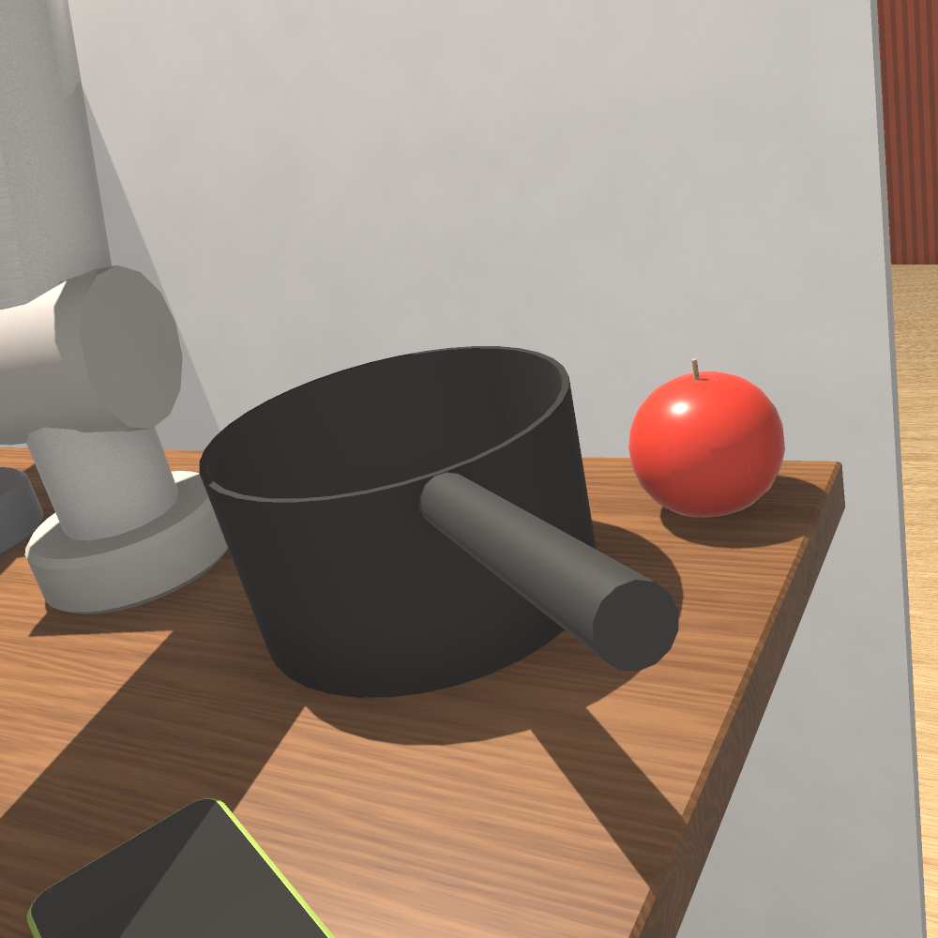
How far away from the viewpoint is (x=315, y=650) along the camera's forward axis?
1.430 ft

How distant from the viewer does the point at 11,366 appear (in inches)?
20.39

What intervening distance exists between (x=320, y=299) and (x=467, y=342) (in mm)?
126

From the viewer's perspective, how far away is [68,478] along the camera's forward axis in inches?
21.71

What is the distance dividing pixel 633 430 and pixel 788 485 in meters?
0.09

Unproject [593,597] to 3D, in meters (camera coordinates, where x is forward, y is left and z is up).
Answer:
(0.239, -0.029, -0.030)

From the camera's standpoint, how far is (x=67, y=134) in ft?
1.74

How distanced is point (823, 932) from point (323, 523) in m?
0.66

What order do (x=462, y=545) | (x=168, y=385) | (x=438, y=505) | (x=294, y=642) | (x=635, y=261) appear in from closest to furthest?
(x=462, y=545), (x=438, y=505), (x=294, y=642), (x=168, y=385), (x=635, y=261)

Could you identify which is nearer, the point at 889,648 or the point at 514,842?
the point at 514,842

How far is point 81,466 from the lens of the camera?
548 mm

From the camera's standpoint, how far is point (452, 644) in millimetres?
424

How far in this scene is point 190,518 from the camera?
0.57 meters

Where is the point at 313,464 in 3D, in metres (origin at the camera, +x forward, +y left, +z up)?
(0.546, 0.082, 0.002)

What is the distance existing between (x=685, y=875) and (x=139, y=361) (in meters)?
0.37

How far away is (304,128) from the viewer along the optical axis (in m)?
0.72

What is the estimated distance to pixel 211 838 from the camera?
0.37 m

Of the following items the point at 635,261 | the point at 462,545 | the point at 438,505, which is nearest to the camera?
the point at 462,545

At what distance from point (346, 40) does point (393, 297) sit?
174 mm

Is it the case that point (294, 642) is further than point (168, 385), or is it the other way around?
point (168, 385)

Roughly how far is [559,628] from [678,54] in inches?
13.34

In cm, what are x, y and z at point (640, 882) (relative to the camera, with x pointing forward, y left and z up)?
(31.8, -5.2, -12.7)
